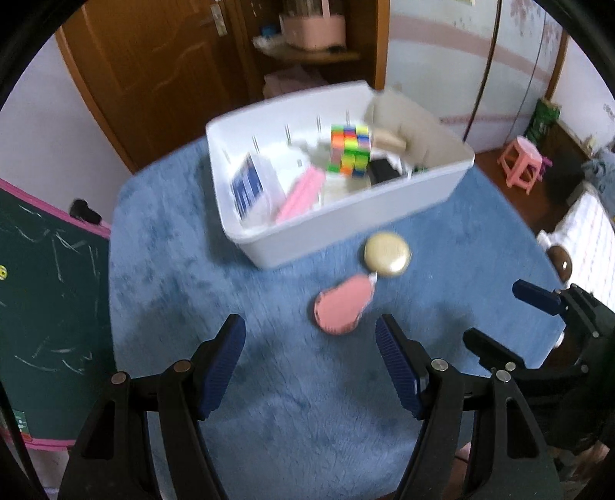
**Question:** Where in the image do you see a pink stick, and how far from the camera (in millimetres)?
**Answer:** <300, 196>, 265 mm

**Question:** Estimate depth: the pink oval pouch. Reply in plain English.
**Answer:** It's 230 mm away.

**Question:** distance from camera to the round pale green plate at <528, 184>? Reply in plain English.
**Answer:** The camera can't see the round pale green plate from here.

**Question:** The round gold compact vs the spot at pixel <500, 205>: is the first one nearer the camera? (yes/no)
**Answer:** Yes

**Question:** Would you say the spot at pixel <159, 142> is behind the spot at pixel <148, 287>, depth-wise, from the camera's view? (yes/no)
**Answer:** Yes

